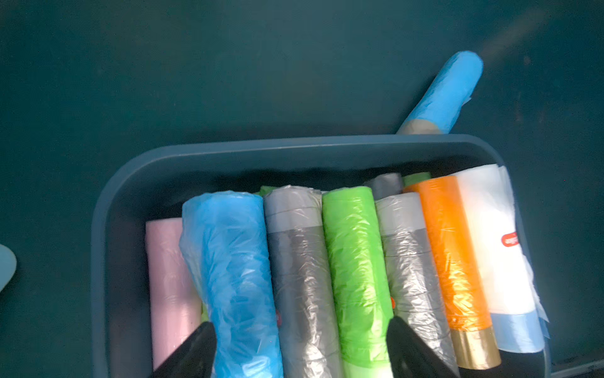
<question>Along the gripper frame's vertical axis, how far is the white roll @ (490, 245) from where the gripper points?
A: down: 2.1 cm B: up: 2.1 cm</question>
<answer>A</answer>
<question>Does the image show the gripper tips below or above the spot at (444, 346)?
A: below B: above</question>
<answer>B</answer>
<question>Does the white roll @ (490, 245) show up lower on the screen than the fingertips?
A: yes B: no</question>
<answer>B</answer>
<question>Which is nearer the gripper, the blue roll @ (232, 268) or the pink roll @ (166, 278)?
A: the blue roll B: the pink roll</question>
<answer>A</answer>
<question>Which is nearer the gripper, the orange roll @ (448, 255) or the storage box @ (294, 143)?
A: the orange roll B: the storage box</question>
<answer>B</answer>
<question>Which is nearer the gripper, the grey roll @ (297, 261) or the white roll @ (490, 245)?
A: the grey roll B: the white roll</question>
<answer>A</answer>
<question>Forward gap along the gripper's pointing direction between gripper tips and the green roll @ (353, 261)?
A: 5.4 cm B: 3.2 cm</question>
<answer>A</answer>
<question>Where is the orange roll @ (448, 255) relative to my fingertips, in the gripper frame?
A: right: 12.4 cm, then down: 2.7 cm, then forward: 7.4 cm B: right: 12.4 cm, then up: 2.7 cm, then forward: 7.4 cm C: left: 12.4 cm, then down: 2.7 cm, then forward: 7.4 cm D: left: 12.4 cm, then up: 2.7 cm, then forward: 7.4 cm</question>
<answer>A</answer>
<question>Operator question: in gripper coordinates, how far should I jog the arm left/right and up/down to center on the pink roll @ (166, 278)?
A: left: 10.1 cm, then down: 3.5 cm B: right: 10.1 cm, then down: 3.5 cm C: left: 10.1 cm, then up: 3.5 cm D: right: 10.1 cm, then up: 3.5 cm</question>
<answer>A</answer>
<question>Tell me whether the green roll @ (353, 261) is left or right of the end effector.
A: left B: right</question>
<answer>B</answer>
